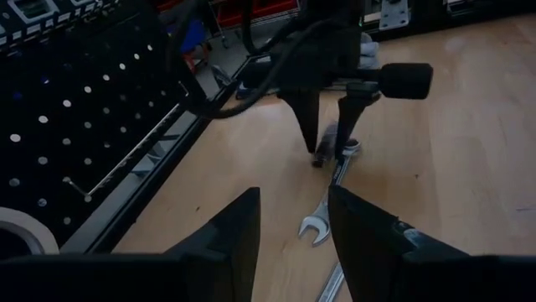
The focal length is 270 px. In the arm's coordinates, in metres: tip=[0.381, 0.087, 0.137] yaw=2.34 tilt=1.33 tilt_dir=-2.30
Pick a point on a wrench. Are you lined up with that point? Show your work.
Wrench: at (315, 221)
Going straight down, the gripper lands: below the image
Error right in the image ≈ -0.005 m
Error up in the image ≈ 0.101 m
Image right, in the arm's axes = (cos(yaw), sin(yaw)) = (cos(2.34), sin(2.34)) = (-0.696, 0.718)
Image up, in the arm's axes = (-sin(yaw), cos(yaw)) = (-0.718, -0.696)
Move = error right * image right + error up * image up = -0.005 * (-0.696, 0.718) + 0.101 * (-0.718, -0.696) = (-0.069, -0.074) m
Goal = tip + move = (0.381, 0.087) + (-0.069, -0.074) = (0.312, 0.013) m
Distance to move = sqrt((-0.069)^2 + (-0.074)^2) = 0.101 m
Lined up (within 0.02 m)? 0.101 >= 0.02, so no
